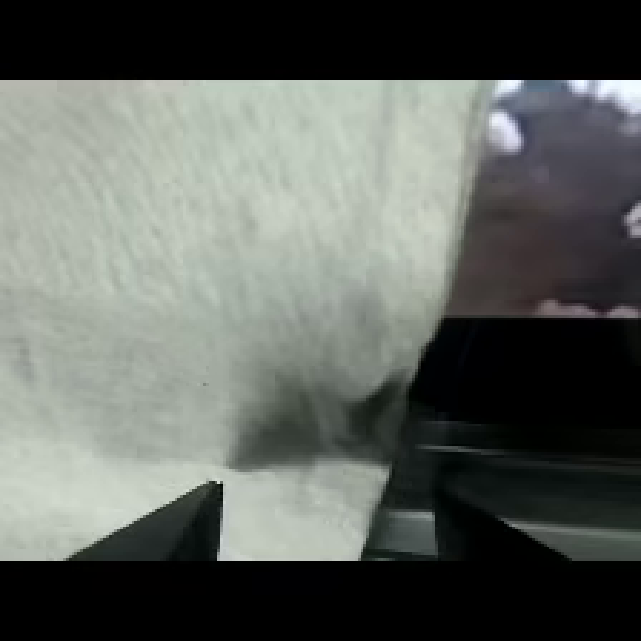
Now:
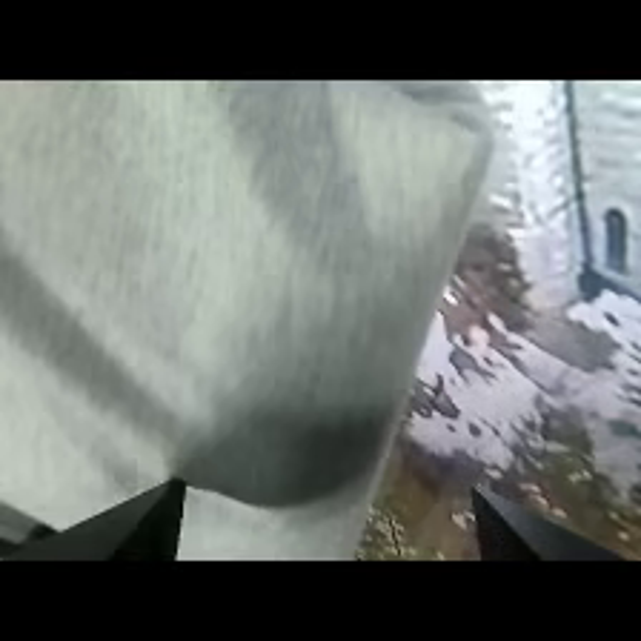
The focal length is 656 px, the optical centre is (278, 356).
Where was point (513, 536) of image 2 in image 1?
on the gripper
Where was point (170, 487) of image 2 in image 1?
on the gripper
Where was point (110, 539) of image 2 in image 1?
on the gripper
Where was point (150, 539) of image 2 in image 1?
on the gripper
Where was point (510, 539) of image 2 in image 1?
on the gripper
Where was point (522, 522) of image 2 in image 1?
on the gripper
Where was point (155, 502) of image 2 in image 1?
on the gripper
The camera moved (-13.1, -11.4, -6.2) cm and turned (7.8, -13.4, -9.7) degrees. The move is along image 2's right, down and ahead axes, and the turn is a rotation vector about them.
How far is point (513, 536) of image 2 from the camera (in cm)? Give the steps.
Match in image 1: it moves with the camera, so can't triangulate
Depth by eye ≈ 15.4 cm
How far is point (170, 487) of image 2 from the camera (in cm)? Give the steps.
Match in image 1: it moves with the camera, so can't triangulate
Depth by eye ≈ 17.7 cm
